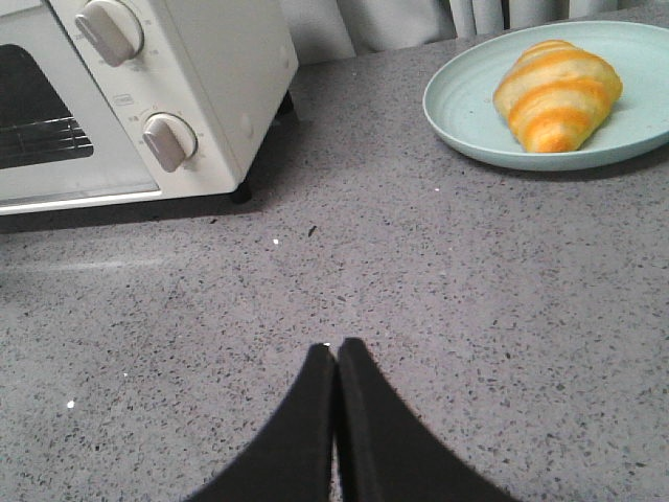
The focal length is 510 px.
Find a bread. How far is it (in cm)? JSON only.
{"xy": [558, 93], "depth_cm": 34.5}
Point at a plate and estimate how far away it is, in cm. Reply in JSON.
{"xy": [458, 109], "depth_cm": 43.4}
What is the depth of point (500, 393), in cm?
24.2
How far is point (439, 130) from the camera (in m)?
0.378
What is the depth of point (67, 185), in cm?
41.9
